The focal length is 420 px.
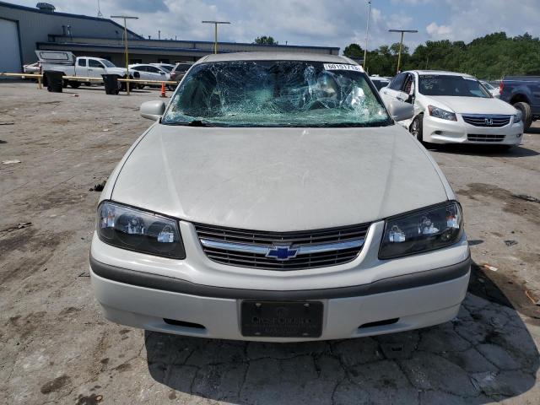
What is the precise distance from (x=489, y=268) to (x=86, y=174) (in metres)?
5.21

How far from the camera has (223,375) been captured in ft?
7.04

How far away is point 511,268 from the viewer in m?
3.36

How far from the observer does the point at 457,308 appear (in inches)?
79.3

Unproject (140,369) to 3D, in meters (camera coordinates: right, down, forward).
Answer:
(-0.67, 0.87, 2.18)

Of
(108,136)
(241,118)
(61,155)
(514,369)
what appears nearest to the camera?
(514,369)

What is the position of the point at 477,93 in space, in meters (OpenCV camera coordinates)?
(4.29, -2.26, 8.68)

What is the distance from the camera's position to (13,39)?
38.4 metres

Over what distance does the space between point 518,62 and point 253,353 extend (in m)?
57.3

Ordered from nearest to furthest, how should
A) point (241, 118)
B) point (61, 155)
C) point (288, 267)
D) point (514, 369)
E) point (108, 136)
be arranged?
point (288, 267), point (514, 369), point (241, 118), point (61, 155), point (108, 136)

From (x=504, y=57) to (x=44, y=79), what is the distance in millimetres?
53485

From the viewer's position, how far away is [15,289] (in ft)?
9.59

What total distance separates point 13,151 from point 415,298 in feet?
25.8

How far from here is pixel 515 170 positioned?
22.5ft

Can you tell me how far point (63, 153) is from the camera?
7.44 m

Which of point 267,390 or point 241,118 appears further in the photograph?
point 241,118

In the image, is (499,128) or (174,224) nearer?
(174,224)

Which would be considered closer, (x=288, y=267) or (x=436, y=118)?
(x=288, y=267)

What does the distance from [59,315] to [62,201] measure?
2.54 m

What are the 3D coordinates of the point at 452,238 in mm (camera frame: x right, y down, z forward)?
(874, 172, 2004)

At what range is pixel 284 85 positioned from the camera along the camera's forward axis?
131 inches

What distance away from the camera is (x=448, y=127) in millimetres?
7680

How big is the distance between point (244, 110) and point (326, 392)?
6.60 feet
